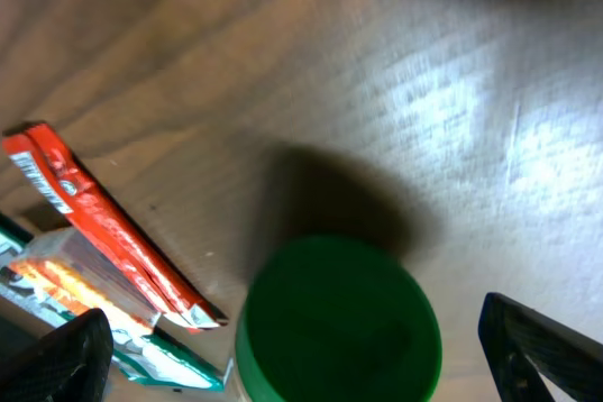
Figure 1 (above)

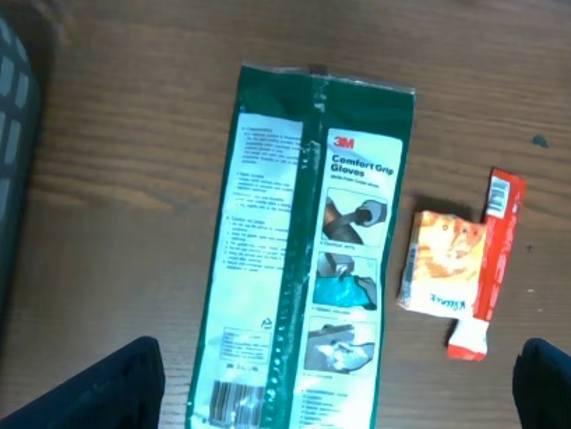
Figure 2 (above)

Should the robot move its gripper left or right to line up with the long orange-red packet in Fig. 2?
Right

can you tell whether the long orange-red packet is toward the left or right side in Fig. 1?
Left

